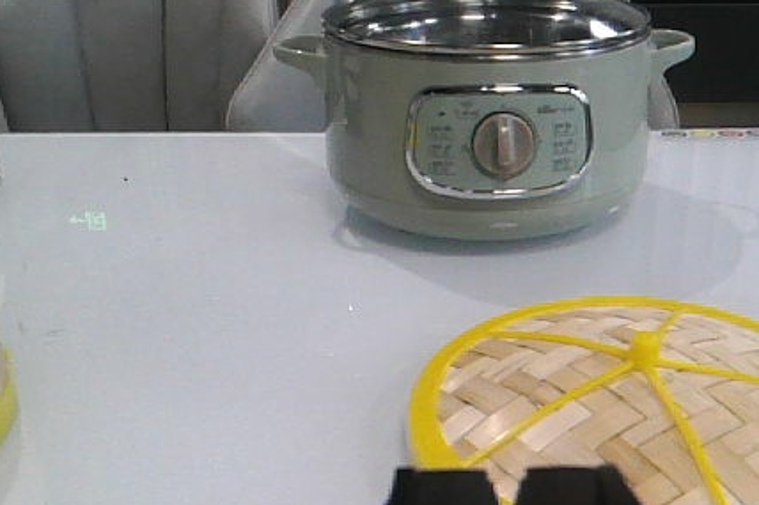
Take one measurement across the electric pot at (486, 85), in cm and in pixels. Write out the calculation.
True span ≈ 25.2 cm
Edges: (325, 14), (637, 183)
Span in the image = √((637 − 325)² + (183 − 14)²) = 355 px
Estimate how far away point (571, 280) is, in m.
0.58
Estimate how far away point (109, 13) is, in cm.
142.3
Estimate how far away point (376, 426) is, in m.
0.43
